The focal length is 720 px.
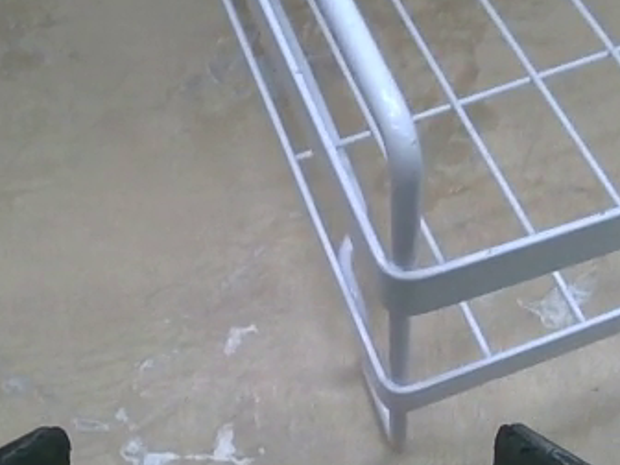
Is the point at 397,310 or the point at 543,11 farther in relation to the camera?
the point at 543,11

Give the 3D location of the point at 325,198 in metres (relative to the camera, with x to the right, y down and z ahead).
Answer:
(0.006, -0.012, 0.265)

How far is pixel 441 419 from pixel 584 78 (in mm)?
151

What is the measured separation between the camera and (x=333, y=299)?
242mm

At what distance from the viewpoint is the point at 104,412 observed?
228mm

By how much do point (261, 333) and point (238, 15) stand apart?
0.150m

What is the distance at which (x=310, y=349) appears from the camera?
0.765ft

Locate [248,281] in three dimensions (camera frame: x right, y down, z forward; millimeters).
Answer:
(-21, 17, 249)

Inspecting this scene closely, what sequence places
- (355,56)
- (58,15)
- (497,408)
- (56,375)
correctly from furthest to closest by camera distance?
(58,15), (56,375), (497,408), (355,56)

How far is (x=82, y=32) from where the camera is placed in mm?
326

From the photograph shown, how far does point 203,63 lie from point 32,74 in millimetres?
74

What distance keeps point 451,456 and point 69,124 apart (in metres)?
0.198

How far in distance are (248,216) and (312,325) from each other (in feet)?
0.166

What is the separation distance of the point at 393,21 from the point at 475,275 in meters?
0.210

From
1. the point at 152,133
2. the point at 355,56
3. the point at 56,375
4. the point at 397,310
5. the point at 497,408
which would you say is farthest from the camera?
the point at 152,133

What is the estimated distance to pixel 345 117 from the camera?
285mm

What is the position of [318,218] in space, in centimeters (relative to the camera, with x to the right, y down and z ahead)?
(0.3, -0.5, 26.1)

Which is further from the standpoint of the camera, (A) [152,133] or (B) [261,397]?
(A) [152,133]

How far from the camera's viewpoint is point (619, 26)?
299 millimetres

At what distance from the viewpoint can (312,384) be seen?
8.91 inches

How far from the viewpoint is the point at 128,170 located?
0.281m

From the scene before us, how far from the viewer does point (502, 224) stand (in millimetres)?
253

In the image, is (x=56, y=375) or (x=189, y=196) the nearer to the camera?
(x=56, y=375)
